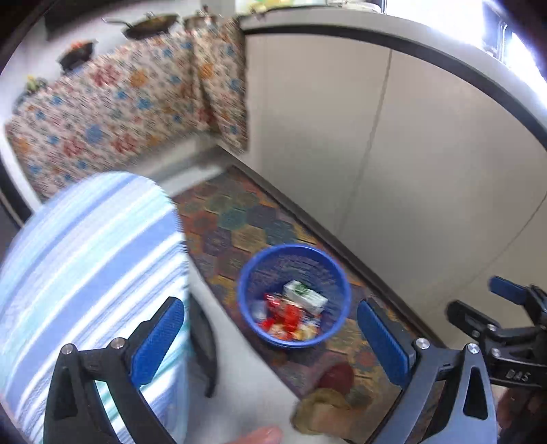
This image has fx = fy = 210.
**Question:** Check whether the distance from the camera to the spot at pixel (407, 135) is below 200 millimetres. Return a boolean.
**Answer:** false

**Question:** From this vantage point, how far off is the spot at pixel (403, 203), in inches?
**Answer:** The spot at pixel (403, 203) sits about 16.8 inches away.

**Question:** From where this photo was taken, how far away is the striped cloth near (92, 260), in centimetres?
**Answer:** Somewhere near 24.2 centimetres.

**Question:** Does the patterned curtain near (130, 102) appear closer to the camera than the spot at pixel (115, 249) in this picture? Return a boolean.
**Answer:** false

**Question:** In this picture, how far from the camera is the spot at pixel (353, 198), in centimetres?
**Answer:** 56.6 centimetres.

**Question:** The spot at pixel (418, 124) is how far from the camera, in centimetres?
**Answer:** Close to 29.6 centimetres.

